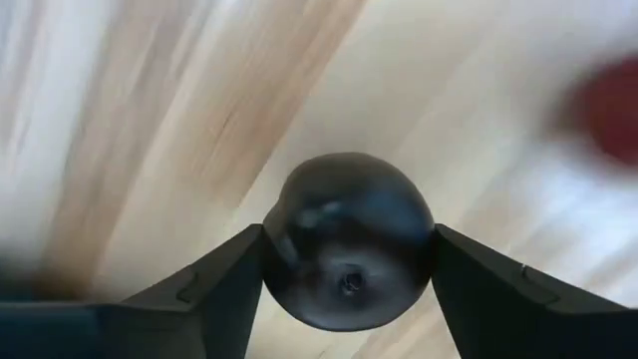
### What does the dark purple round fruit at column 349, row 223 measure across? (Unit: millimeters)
47 mm

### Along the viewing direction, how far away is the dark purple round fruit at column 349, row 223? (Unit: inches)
3.4 in

